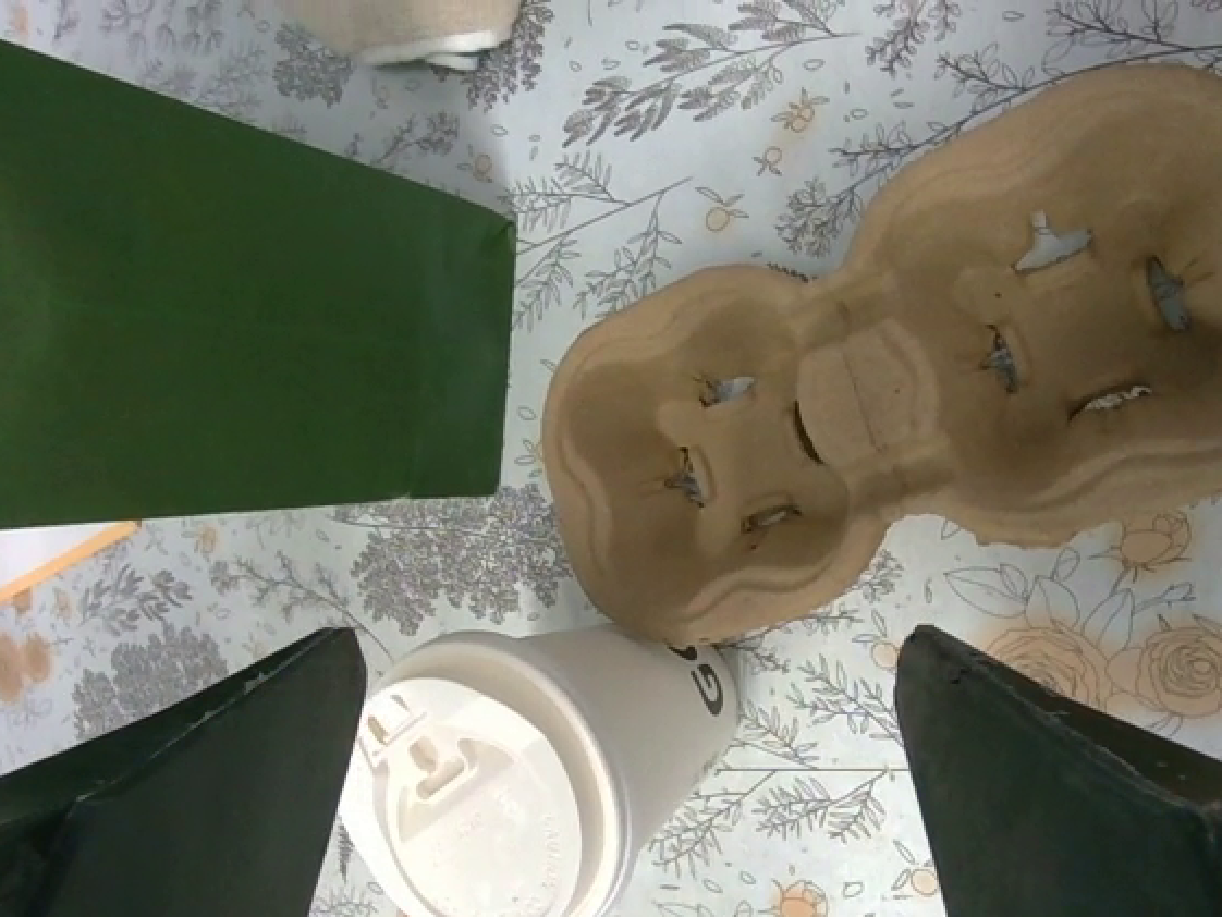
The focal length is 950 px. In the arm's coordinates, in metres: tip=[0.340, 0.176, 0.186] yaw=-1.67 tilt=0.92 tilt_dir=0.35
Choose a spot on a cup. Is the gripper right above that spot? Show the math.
Cup: pixel (541, 739)
Going straight down, the gripper lands at: (871, 564)
Gap right in the image ≈ -0.061 m
Gap up in the image ≈ -0.039 m
Image right, in the arm's axes = (cos(yaw), sin(yaw)) = (cos(-1.67), sin(-1.67)) = (-0.099, -0.995)
Image up, in the arm's axes = (-sin(yaw), cos(yaw)) = (0.995, -0.099)
Move = gap right × image right + gap up × image up = -0.061 × (-0.099, -0.995) + (-0.039) × (0.995, -0.099) = (-0.033, 0.065) m
Target = tip + move = (0.340, 0.176) + (-0.033, 0.065) = (0.307, 0.241) m
Distance to move = √((-0.033)² + 0.065²) = 0.073 m
Lined up (within 0.02 m)? 0.073 ≥ 0.02, so no
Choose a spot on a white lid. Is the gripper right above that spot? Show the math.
White lid: pixel (462, 822)
Going straight down, the gripper lands at: (871, 564)
Gap right in the image ≈ -0.089 m
Gap up in the image ≈ -0.066 m
Image right, in the arm's axes = (cos(yaw), sin(yaw)) = (cos(-1.67), sin(-1.67)) = (-0.099, -0.995)
Image up, in the arm's axes = (-sin(yaw), cos(yaw)) = (0.995, -0.099)
Move = gap right × image right + gap up × image up = -0.089 × (-0.099, -0.995) + (-0.066) × (0.995, -0.099) = (-0.057, 0.095) m
Target = tip + move = (0.340, 0.176) + (-0.057, 0.095) = (0.283, 0.271) m
Distance to move = √((-0.057)² + 0.095²) = 0.111 m
Lined up (within 0.02 m)? 0.111 ≥ 0.02, so no
